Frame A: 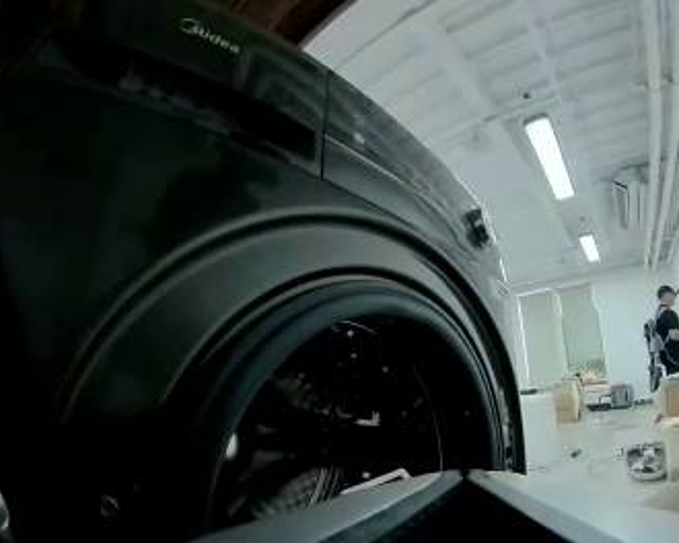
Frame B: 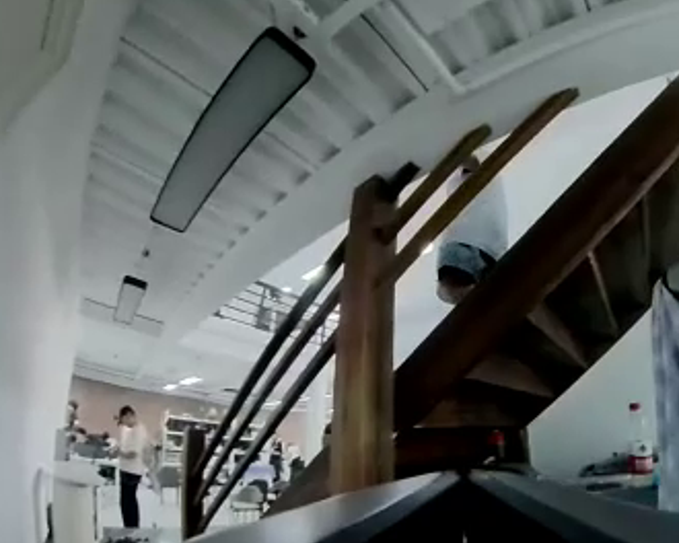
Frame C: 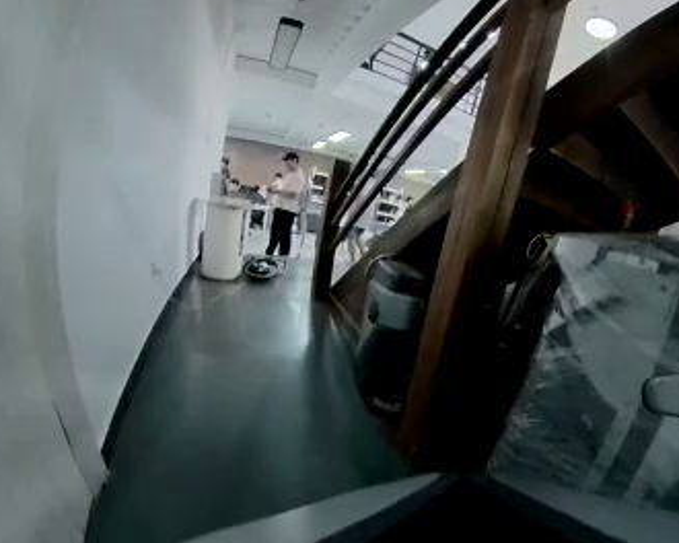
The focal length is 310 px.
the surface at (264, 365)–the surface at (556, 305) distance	160 centimeters
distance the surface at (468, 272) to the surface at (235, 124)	650 centimeters
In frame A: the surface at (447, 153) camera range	273 centimeters
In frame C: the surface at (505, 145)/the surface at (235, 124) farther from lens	the surface at (235, 124)
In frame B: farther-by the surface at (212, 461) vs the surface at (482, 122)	91 centimeters
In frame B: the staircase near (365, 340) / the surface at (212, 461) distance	171 centimeters
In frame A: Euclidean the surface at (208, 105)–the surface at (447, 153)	292 centimeters
